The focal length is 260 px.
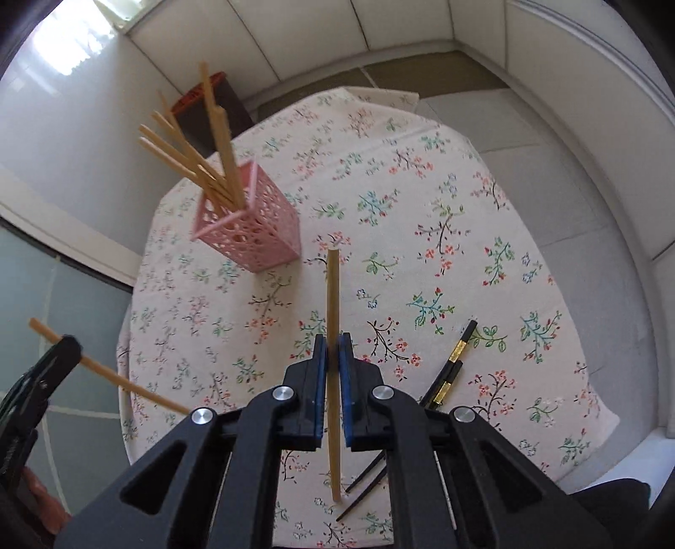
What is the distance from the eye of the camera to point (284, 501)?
0.199 meters

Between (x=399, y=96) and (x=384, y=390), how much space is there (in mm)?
534

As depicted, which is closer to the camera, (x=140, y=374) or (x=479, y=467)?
(x=479, y=467)

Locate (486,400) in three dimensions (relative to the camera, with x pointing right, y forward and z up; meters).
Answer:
(0.134, 0.181, -0.106)

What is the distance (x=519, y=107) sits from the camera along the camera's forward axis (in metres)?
0.553

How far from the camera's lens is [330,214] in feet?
0.986

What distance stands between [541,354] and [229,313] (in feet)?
1.129

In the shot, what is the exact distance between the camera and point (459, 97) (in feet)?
2.100

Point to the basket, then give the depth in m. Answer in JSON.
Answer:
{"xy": [249, 228], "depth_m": 0.229}

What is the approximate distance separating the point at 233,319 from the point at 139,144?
754mm

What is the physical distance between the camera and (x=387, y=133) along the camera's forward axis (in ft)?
1.050

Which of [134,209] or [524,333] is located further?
[134,209]

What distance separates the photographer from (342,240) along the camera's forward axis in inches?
11.13

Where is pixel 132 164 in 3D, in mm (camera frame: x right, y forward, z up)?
(-612, 558, 350)

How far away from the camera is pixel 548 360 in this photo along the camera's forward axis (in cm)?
16.8

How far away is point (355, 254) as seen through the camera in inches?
10.69

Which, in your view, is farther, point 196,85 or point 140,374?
point 196,85

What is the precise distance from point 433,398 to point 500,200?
215 mm
